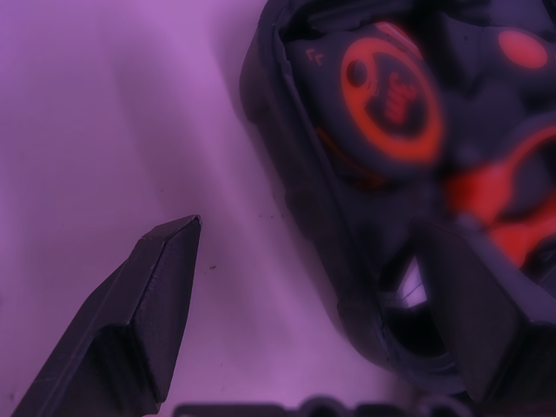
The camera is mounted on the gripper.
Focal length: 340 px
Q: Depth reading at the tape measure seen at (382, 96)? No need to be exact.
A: 11 cm
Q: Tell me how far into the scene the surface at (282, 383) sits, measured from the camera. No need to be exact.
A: 11 cm
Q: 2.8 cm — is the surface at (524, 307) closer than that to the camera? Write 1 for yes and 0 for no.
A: 0
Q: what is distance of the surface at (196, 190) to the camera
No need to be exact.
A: 11 cm
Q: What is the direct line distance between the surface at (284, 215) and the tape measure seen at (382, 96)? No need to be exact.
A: 5 cm
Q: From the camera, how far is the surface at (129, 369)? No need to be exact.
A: 6 cm
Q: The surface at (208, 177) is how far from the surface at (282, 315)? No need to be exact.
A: 5 cm
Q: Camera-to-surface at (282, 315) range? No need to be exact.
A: 12 cm
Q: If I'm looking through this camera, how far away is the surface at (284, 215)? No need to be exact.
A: 12 cm
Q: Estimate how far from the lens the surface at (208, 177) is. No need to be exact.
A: 11 cm
